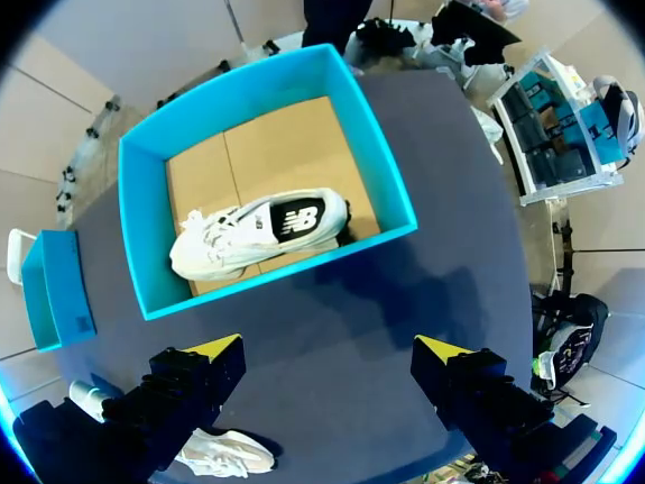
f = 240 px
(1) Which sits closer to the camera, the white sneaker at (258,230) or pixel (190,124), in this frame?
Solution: The white sneaker at (258,230)
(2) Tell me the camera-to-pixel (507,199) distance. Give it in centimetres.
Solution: 39.0 centimeters
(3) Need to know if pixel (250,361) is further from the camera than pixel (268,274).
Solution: Yes
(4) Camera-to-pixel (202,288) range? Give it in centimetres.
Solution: 38.0 centimeters
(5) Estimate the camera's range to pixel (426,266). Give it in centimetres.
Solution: 38.3 centimeters
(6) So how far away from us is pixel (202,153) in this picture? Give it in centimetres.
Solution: 39.2 centimeters
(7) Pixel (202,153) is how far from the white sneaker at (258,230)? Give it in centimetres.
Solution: 25.0 centimeters
